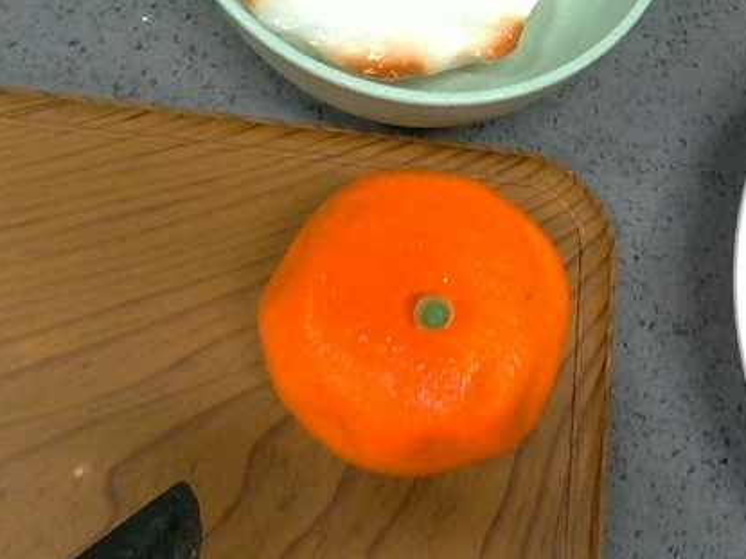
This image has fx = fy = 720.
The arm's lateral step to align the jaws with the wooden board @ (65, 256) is 11 centimetres to the left.
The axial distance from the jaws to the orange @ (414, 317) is 5 centimetres.
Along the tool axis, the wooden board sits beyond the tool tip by 11 centimetres.
